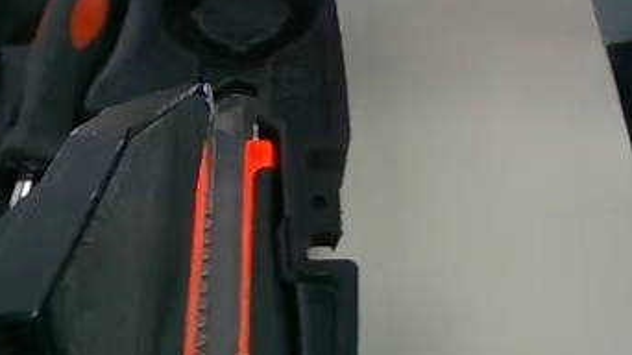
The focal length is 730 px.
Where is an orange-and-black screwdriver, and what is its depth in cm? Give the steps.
Position in the image: (84, 13)
Opposite edges: (27, 75), (84, 96)
Apparent size = √((84 − 27)² + (96 − 75)²) = 61 px
Physical size ≈ 2.0 cm
Distance from the camera = focal length × physical size / apparent size = 730 × 2.0 / 61 = 23.9 cm
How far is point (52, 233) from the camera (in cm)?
6.4
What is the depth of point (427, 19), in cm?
29.3
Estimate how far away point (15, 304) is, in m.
0.058
